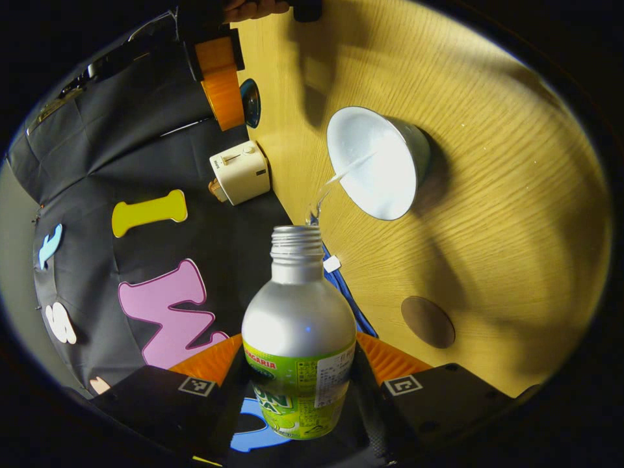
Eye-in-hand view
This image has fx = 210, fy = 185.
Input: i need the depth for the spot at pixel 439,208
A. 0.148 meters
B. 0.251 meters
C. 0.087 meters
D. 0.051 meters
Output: A
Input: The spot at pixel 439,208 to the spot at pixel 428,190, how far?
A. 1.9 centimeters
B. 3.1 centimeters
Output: A
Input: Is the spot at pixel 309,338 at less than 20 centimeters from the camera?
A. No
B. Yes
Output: B
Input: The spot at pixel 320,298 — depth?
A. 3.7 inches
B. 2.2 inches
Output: A
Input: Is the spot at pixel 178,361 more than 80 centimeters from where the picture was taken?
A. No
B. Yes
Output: A
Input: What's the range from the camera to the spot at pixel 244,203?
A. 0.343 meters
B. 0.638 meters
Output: B
